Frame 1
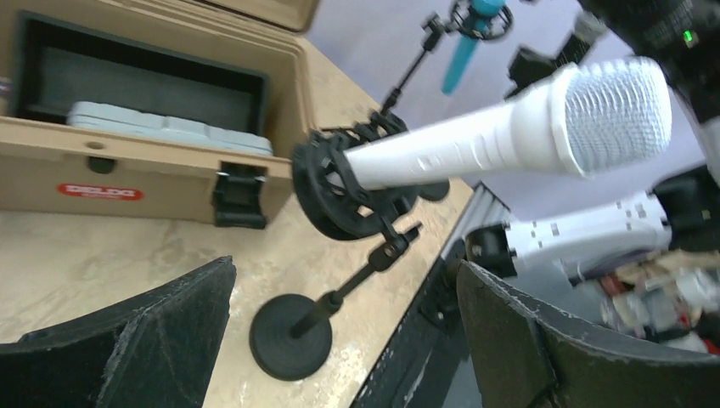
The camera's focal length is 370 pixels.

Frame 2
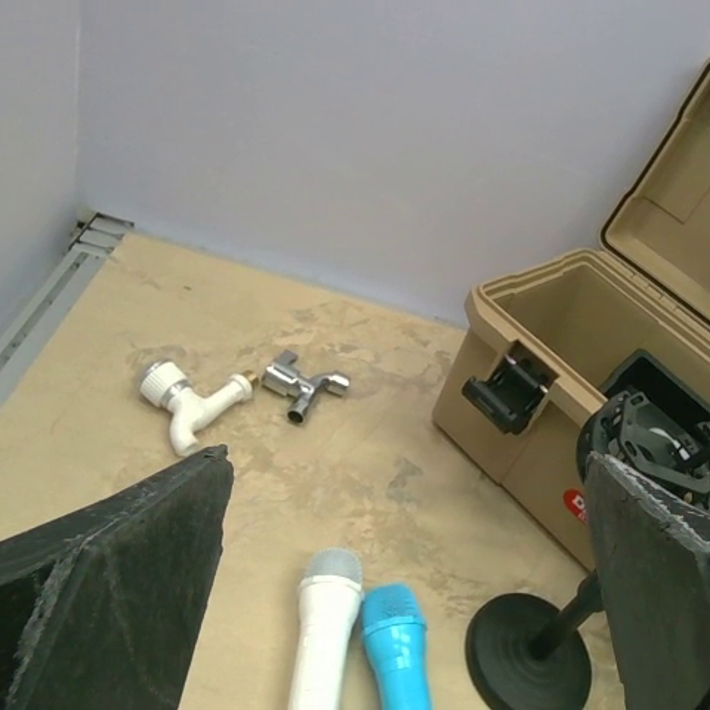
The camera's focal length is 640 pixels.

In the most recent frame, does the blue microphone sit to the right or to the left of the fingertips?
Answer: left
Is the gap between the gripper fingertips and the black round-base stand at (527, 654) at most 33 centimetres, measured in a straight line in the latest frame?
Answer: nope
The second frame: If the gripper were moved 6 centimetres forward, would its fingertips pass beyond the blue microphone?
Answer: nope
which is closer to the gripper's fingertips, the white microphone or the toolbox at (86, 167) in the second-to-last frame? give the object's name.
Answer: the white microphone
